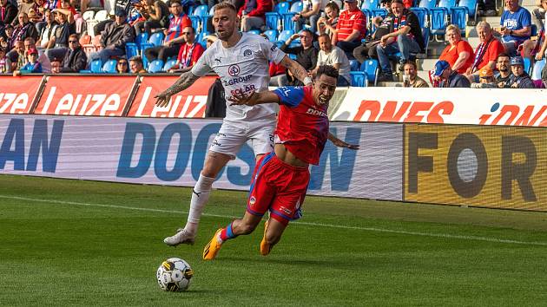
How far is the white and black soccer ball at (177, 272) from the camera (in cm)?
834.4
